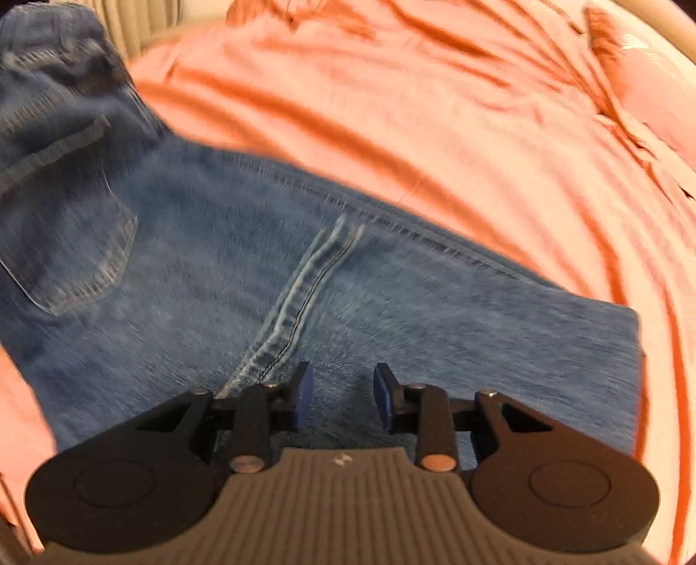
Quick one: depth of point [260, 446]?
A) 2.5 inches B) 3.5 inches
A)
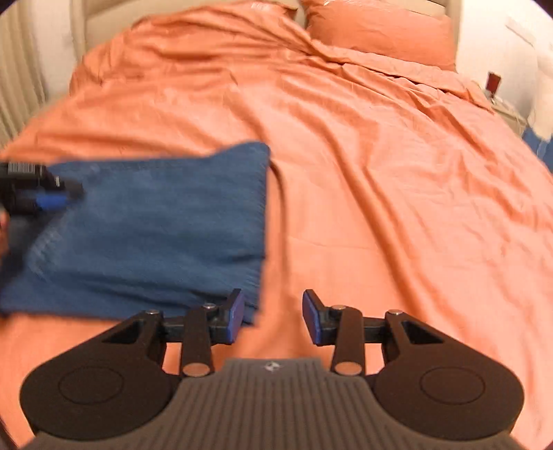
Quick one: depth of point [274, 241]?
A) 9.3 inches B) 39.7 inches C) 19.2 inches D) 4.5 inches
A)
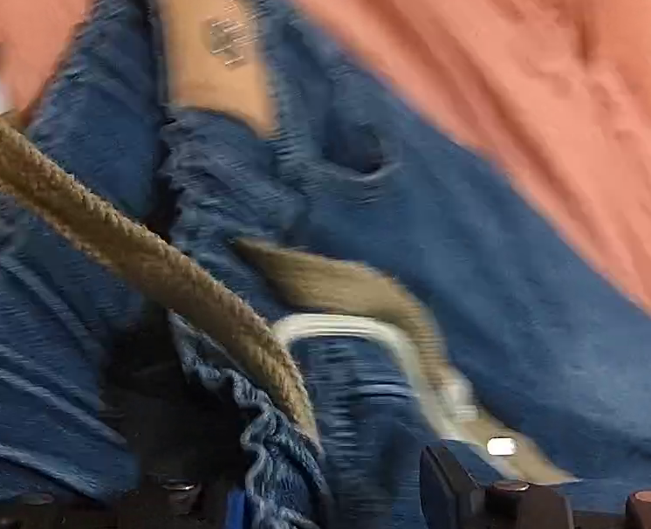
Quick one: depth of point [115, 306]?
A) 2.1 inches B) 3.4 inches C) 1.3 inches D) 5.4 inches
D)
